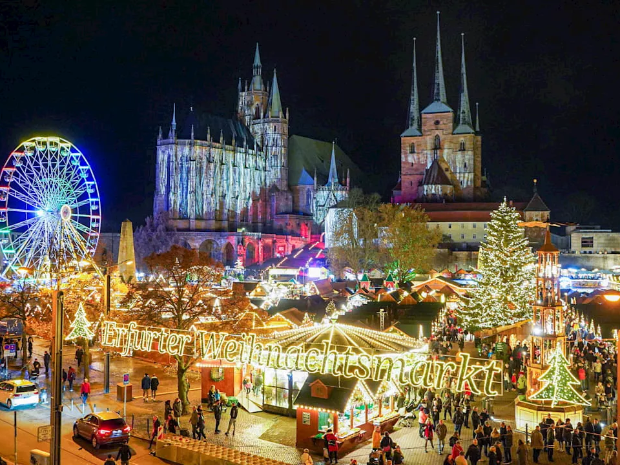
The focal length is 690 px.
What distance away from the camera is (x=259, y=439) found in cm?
1861

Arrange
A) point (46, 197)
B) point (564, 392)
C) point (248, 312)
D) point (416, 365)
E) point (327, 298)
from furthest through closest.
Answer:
1. point (327, 298)
2. point (46, 197)
3. point (248, 312)
4. point (564, 392)
5. point (416, 365)

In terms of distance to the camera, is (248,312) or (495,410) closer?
(495,410)

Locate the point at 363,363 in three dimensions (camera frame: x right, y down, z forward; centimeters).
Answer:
(99, 244, 1276)

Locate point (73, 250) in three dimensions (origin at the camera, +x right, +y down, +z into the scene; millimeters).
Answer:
(-11785, 887, 34036)

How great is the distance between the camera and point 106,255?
60410 millimetres

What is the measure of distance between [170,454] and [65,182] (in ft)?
72.9

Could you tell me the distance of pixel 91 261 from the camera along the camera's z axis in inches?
1142

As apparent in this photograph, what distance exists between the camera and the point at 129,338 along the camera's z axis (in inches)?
641

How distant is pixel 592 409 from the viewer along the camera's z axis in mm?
22001

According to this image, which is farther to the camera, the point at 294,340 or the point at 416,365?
the point at 294,340

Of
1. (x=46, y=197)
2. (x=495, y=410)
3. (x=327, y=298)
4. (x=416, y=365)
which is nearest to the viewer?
(x=416, y=365)

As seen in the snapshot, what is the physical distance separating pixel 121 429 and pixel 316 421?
5074 millimetres

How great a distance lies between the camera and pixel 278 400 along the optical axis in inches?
851

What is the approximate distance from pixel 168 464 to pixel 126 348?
2943 millimetres

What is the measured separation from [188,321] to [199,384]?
3478 mm

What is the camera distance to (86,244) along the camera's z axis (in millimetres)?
41331

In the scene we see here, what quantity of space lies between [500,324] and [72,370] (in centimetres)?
2029

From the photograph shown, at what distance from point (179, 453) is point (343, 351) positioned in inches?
192

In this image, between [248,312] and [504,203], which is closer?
[248,312]

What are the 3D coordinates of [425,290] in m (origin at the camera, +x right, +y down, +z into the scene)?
(8.09, 4.04, 47.99)

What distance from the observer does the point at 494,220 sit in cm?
3648

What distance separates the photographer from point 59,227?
33437 millimetres
